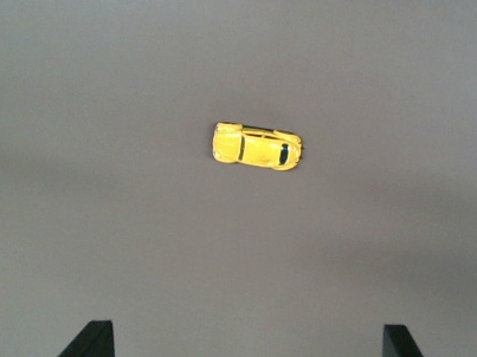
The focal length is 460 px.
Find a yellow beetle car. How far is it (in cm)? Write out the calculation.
Position in the image: (238, 144)
Edges: (213, 140), (301, 152)
Span in the image = √((301 - 213)² + (152 - 140)²) = 89 px
Physical span ≈ 10.6 cm
Depth = focal length · physical span / span in the image = 460 · 10.6 / 89 = 54.8 cm
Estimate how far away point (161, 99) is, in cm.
56.0
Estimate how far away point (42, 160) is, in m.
0.582
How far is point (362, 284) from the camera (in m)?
0.609
